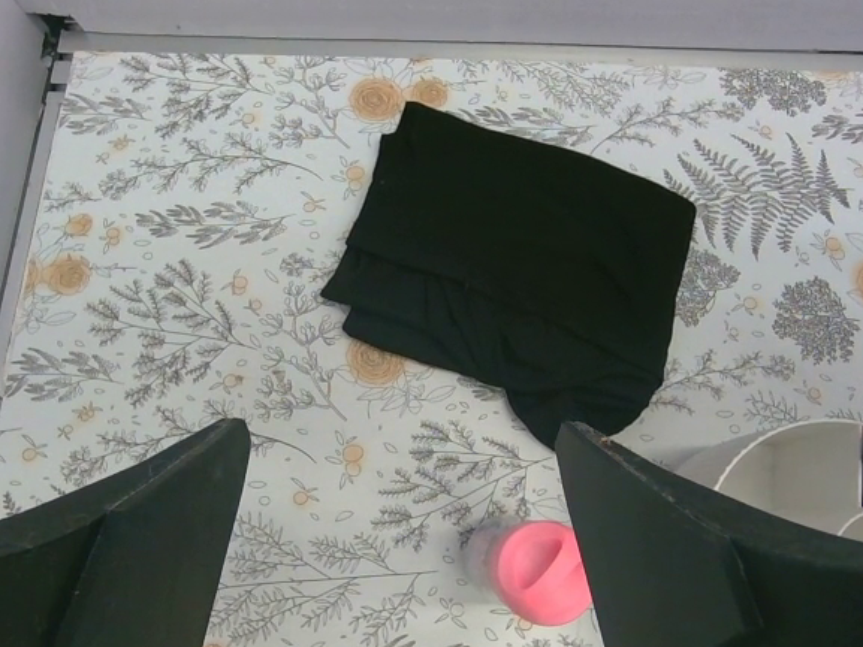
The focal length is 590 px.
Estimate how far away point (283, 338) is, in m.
0.393
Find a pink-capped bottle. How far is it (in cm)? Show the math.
Pixel: (527, 564)
Edge pixels: (528, 522), (528, 619)
Size in pixels = 619 - 522 = 97 px
Physical size ~ 3.8 cm
Depth = focal length * physical size / size in pixels = 590 * 3.8 / 97 = 23.1 cm
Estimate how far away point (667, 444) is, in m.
0.376
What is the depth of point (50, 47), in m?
0.474
